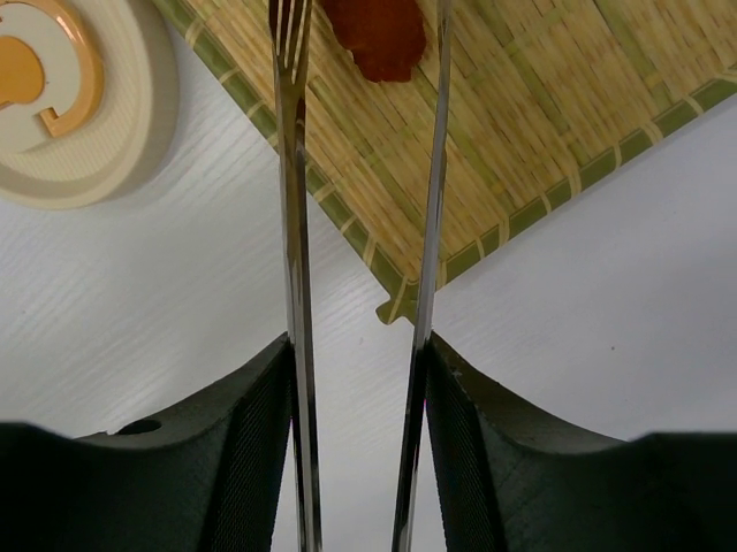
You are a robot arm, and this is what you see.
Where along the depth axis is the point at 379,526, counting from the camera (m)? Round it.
Maybe 0.28 m.
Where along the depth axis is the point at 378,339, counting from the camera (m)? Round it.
Maybe 0.23 m.
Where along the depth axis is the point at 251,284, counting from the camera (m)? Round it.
Maybe 0.23 m.
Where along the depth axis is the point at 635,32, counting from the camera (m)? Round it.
Maybe 0.17 m.
